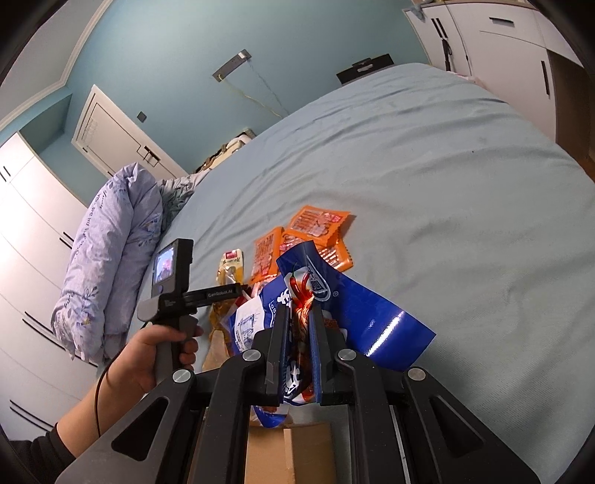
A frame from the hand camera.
Question: Farther one, the folded lilac quilt seen at (111, 253) or the yellow pack seen at (230, 267)?
Answer: The folded lilac quilt

Question: Could you figure out which of pixel (167, 122) and pixel (335, 55) is farther away?
Answer: Pixel (167, 122)

Question: which one closer to camera, pixel (302, 356) or pixel (133, 264)?
Answer: Pixel (302, 356)

Question: Which is nearer in depth, pixel (131, 217) or pixel (111, 126)?
Answer: Pixel (131, 217)

Question: What's the depth to pixel (341, 79)? Give it in inches.
Answer: 52.4 inches

